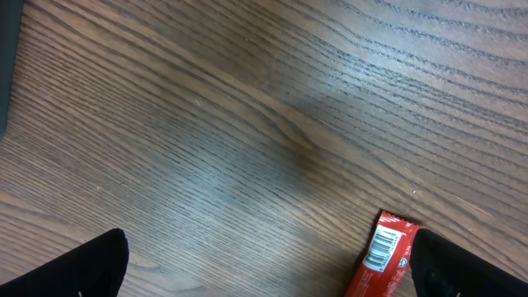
Measured from the fingertips, the red snack bar is 140 mm away.
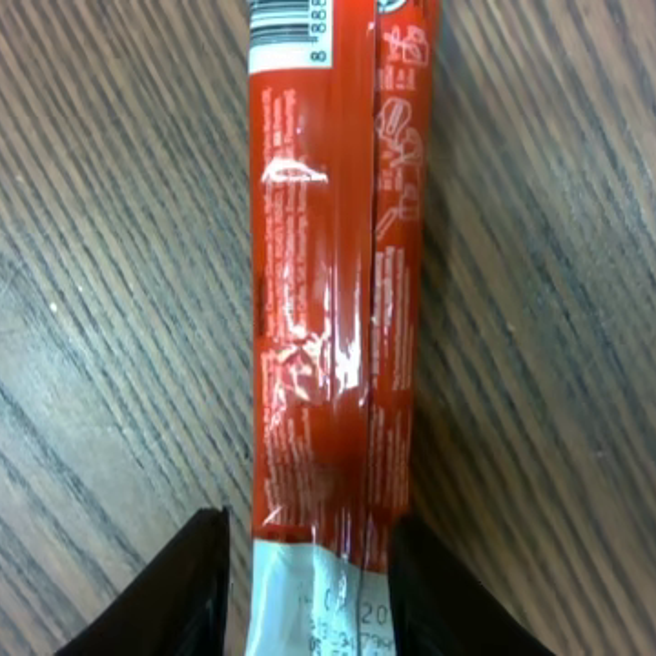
Measured from the fingertips, the packet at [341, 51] is 76 mm away.
